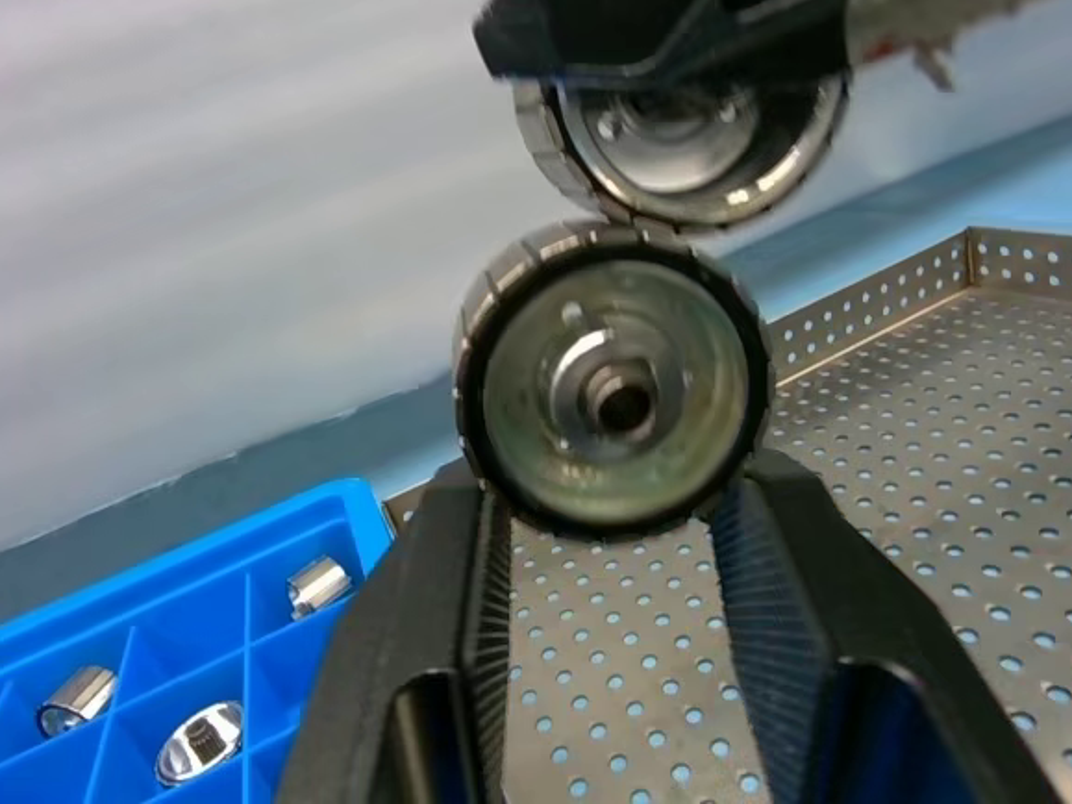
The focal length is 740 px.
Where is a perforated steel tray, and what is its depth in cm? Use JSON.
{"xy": [954, 395], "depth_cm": 36.3}
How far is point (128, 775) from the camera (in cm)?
24.5
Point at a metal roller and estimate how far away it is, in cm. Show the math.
Pixel: (613, 369)
Opposite edges: (456, 379), (769, 379)
Apparent span = 769 − 456 = 313 px
Real span ≈ 3.7 cm
Distance = focal length × real span ÷ apparent span = 740 × 3.7 ÷ 313 = 8.7 cm
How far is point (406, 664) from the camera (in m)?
0.062
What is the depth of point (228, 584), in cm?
31.0
